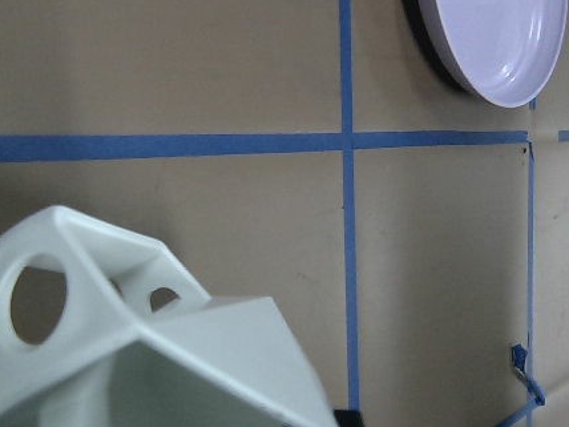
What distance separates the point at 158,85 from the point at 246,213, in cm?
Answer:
7.6
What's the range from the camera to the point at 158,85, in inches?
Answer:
10.5
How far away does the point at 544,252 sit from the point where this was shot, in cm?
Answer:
55.3
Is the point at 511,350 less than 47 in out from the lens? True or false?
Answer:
true
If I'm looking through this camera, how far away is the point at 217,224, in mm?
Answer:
293
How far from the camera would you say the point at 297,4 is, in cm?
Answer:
32.1
